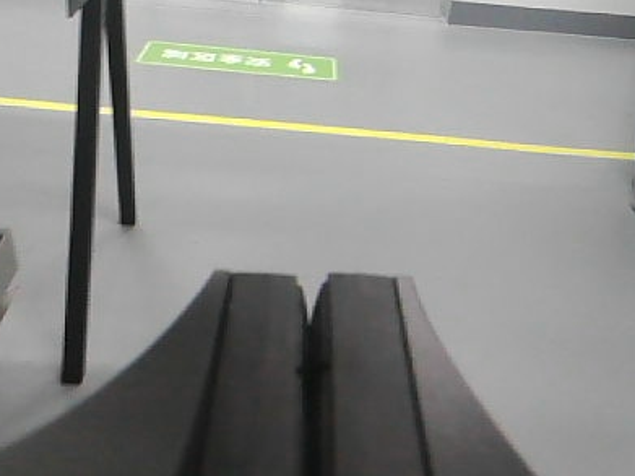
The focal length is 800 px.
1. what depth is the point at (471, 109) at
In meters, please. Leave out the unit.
2.779
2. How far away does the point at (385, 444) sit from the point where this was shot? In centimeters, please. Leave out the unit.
8.4
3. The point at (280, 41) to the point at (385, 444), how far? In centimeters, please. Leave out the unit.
330.1
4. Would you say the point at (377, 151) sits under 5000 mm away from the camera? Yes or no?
yes
